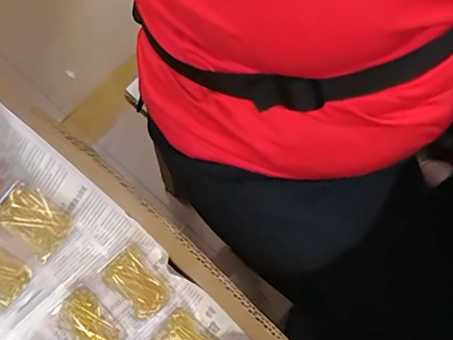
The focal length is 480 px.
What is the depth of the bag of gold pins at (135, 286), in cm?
51.3
